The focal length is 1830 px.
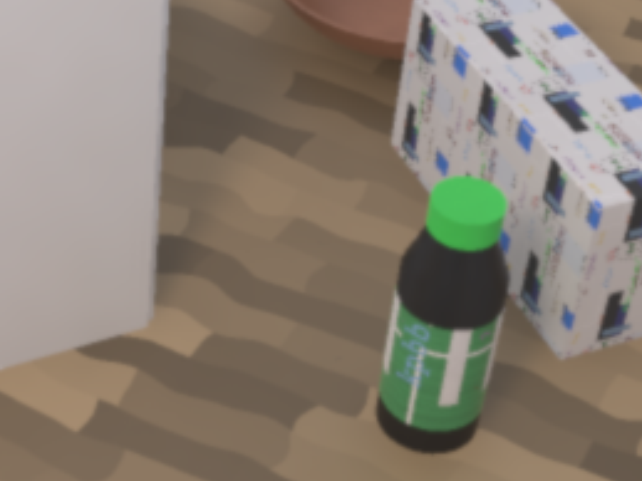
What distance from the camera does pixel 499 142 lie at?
845 millimetres

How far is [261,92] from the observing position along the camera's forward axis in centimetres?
97.2

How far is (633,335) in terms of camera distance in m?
0.852

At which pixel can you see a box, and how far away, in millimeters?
(556, 162), 804 millimeters

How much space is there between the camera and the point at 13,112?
28.07 inches

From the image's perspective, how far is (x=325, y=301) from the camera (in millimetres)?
854

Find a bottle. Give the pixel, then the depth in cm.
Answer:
[444,321], 73.7 cm

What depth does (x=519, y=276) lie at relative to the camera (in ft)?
2.810
